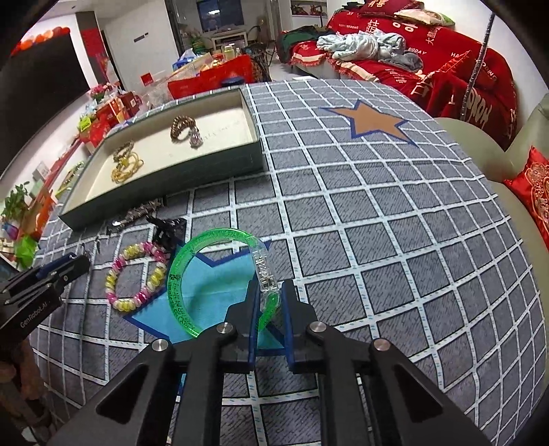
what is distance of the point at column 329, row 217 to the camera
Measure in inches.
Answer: about 7 in
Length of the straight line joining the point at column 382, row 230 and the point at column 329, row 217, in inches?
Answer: about 2 in
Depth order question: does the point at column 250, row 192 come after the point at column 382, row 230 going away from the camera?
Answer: yes
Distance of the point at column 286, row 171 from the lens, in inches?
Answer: about 8 in
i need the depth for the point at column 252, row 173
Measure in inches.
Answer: about 8 in
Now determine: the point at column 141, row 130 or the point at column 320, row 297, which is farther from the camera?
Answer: the point at column 141, row 130
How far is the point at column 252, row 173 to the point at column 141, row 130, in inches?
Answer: about 11 in
